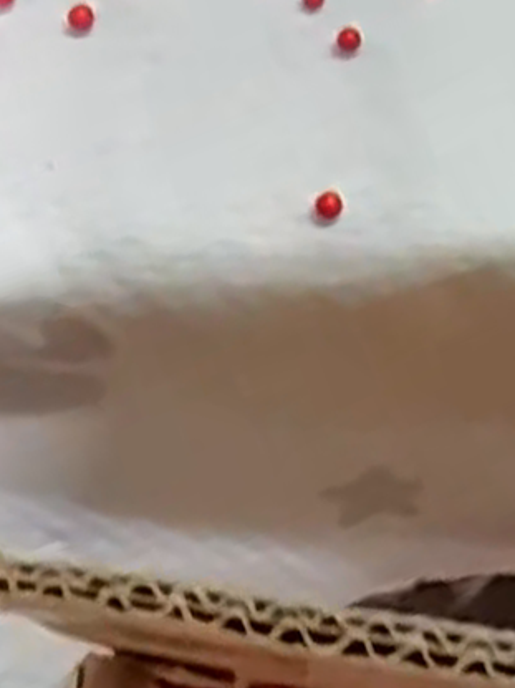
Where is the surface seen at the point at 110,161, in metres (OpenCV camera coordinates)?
(-0.040, -0.049, 0.337)

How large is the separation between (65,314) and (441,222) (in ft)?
0.338

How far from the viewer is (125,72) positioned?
1.138ft

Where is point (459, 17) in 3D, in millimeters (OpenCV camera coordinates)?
(57, -91, 347)

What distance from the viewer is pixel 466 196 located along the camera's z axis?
0.331 meters

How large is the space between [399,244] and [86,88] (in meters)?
0.097

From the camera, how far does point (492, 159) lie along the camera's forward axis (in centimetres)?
33.3

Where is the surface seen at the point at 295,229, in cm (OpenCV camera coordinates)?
(1.0, -3.0, 32.8)

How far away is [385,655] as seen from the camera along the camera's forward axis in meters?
0.164

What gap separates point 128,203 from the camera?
0.334 meters

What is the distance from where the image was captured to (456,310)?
34.4 centimetres

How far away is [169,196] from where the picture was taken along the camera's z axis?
33.3cm

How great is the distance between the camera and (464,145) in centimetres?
33.5

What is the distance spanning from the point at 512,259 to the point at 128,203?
0.336ft

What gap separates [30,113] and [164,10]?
4.9 cm

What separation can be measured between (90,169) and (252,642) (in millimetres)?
196

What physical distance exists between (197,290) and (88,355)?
41 mm

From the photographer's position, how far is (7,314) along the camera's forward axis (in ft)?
1.102
